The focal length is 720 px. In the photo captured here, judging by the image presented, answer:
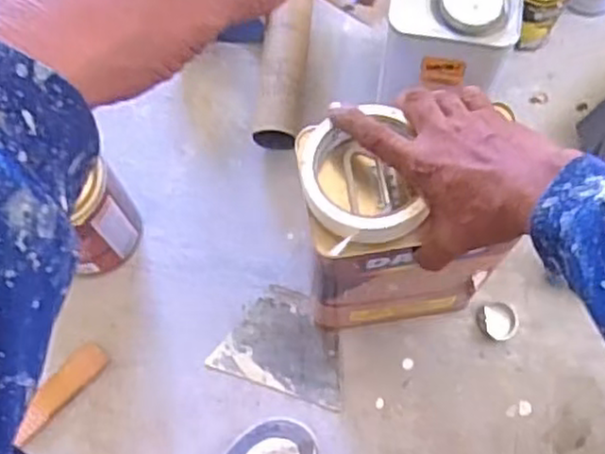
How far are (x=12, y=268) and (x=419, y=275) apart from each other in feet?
1.867

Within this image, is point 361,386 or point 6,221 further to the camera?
point 361,386

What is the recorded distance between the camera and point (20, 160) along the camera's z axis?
0.220 meters

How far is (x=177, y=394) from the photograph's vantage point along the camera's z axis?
0.748m

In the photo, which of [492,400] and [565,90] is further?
[565,90]

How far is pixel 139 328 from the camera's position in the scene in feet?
2.539

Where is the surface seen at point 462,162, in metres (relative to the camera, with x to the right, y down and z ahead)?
(0.102, -0.041, 0.459)

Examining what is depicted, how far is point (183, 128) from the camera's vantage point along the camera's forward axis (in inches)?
34.42

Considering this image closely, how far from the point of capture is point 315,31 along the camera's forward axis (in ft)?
2.951

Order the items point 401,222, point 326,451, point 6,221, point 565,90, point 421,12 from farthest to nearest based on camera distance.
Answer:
point 565,90 → point 326,451 → point 421,12 → point 401,222 → point 6,221

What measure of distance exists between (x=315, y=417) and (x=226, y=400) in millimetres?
95

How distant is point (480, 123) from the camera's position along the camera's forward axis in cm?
47.9

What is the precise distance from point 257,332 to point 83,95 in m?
0.544

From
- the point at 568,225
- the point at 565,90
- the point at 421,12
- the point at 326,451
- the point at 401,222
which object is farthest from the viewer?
the point at 565,90

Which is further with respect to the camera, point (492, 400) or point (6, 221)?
point (492, 400)

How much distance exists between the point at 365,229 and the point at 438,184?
60mm

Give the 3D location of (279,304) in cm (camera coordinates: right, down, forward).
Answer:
(-2.4, 8.3, 76.7)

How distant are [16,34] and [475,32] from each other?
1.422 ft

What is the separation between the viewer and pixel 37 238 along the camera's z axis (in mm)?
219

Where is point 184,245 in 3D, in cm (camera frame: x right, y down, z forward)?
(-13.1, 2.1, 80.3)

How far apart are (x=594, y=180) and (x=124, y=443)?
1.801 feet

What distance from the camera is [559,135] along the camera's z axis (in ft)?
2.698

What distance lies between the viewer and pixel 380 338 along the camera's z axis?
2.456 ft
